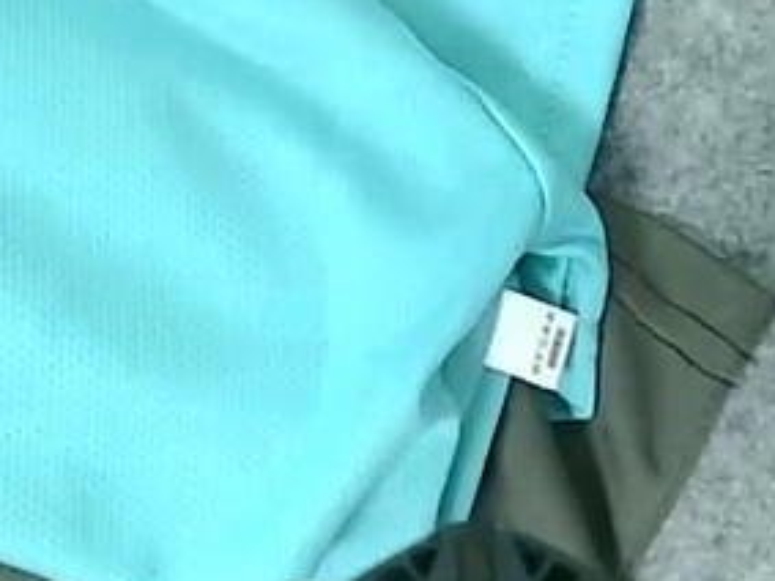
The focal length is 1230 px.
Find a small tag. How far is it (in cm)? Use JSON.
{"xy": [535, 341], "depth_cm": 19.8}
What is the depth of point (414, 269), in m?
0.18
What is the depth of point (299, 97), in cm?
19.2
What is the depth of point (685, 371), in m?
0.21
